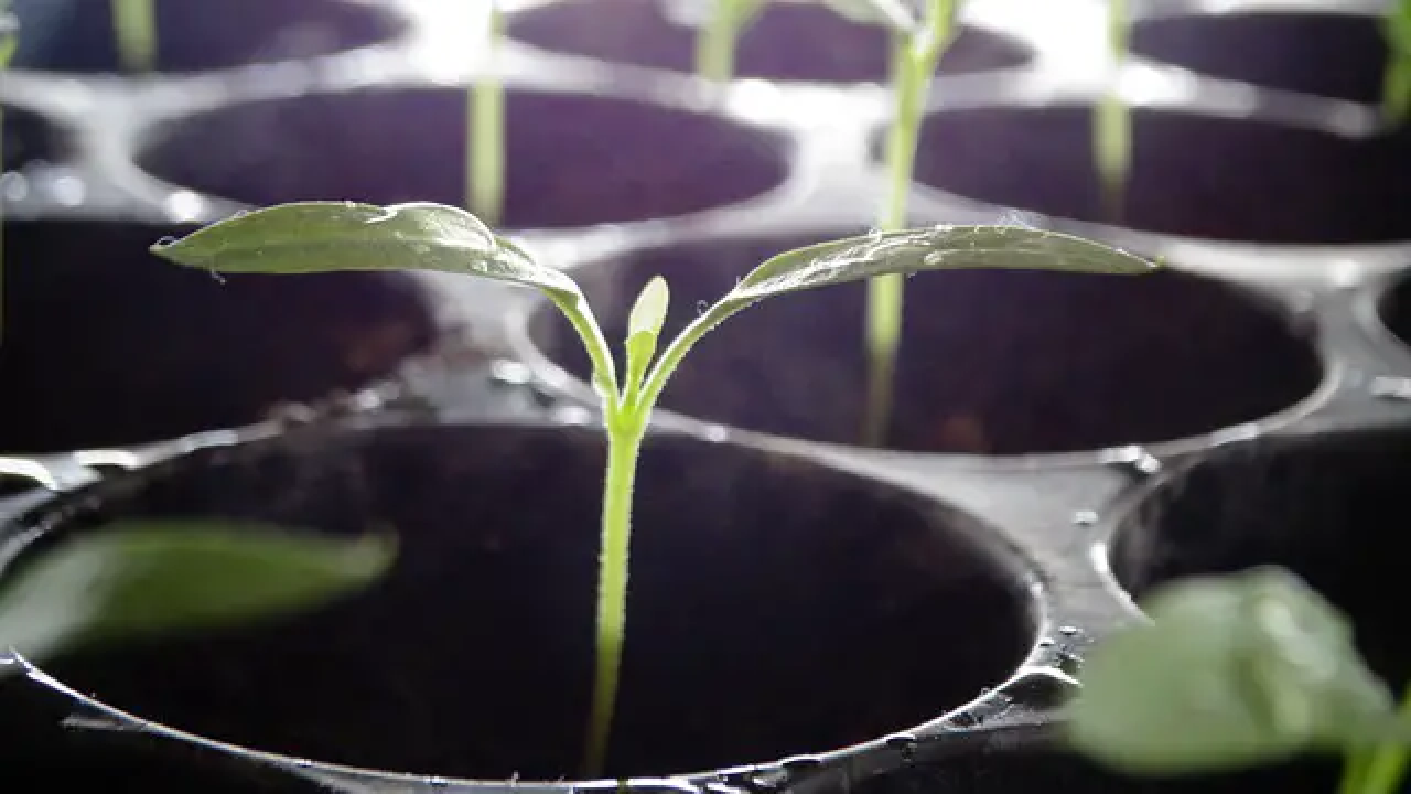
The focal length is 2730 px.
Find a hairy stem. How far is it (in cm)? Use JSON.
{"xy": [614, 574], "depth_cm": 14.3}
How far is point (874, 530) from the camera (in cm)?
17.7
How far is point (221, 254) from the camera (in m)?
0.114
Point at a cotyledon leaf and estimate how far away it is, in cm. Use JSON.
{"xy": [929, 256], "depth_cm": 12.2}
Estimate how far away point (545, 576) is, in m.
0.180
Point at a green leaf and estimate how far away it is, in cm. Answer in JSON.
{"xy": [382, 250], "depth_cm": 11.7}
